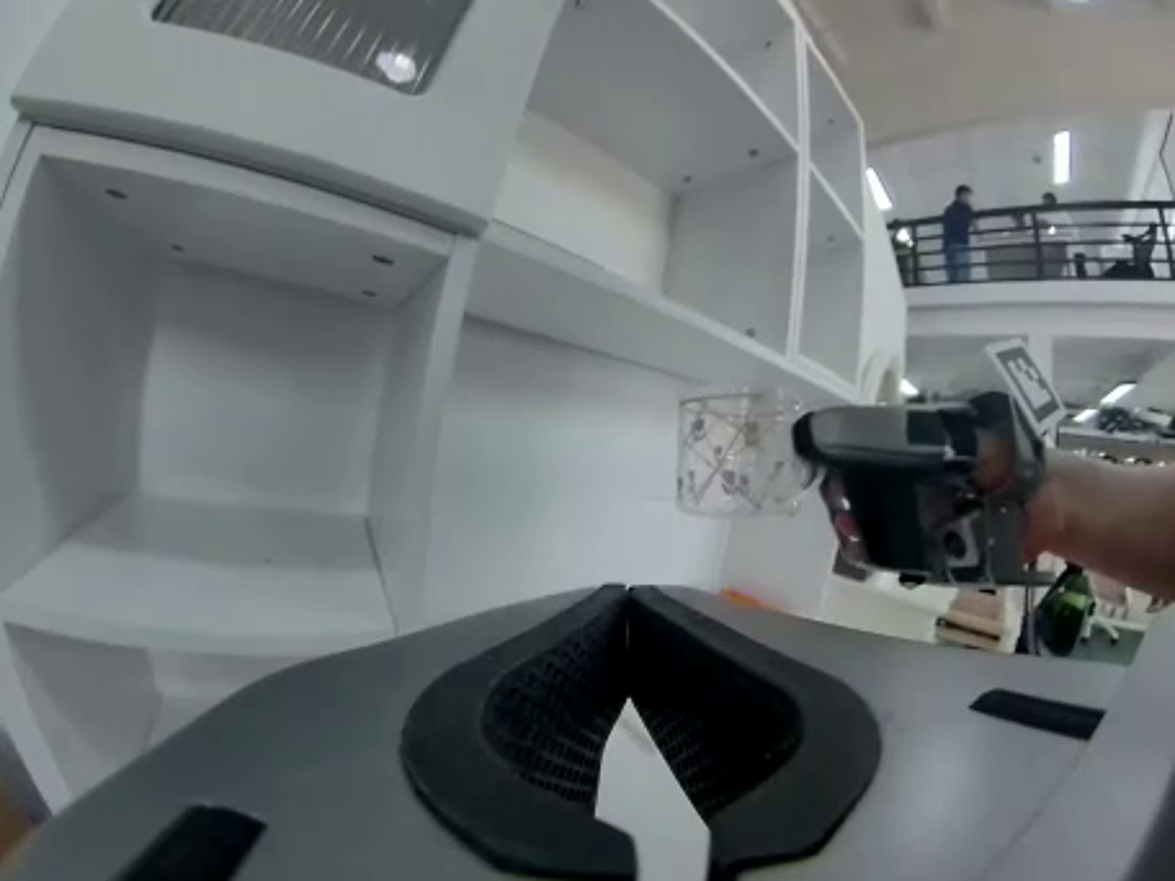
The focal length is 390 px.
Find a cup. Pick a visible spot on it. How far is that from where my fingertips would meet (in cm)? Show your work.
Where the fingertips would meet: pixel (644, 576), depth ≈ 11.0 cm
Cup: pixel (738, 454), depth ≈ 22.4 cm
Ahead = object depth - fingertip depth = 22.4 - 11.0 = 11.4 cm
Right of the fingertips ≈ 6.3 cm
Down from the fingertips ≈ -2.0 cm
Straight-line distance = sqrt(ahead^2 + right^2 + down^2) = sqrt(11.4^2 + 6.3^2 + (-2.0)^2) = 13.2 cm
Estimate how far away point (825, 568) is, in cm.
65.1
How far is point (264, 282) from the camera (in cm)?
30.9
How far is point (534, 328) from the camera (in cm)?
48.8
